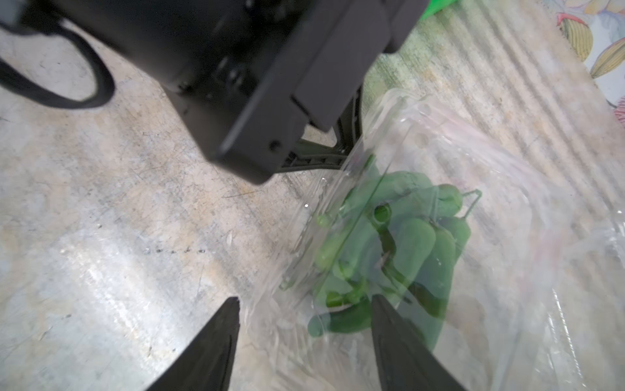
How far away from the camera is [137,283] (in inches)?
5.56

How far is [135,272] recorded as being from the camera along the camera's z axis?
5.58 inches

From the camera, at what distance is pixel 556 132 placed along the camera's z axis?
280mm

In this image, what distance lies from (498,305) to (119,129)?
1.170ft

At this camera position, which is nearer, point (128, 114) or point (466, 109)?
point (128, 114)

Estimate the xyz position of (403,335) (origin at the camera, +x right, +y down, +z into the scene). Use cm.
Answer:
(3.2, 4.5, 7.1)

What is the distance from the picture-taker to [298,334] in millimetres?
162

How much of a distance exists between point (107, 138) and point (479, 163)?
0.336 meters

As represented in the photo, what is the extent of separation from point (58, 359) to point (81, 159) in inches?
4.37

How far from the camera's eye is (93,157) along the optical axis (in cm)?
14.5

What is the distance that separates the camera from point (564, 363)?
22.6 cm

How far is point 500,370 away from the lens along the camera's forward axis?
0.669 feet

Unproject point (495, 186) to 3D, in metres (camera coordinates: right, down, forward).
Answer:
(0.208, -0.001, 0.239)

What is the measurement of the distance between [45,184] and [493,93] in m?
0.420

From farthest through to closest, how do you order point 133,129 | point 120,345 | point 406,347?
point 133,129 > point 120,345 > point 406,347

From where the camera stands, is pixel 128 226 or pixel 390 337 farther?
pixel 128 226

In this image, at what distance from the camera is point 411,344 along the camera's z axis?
0.221 feet
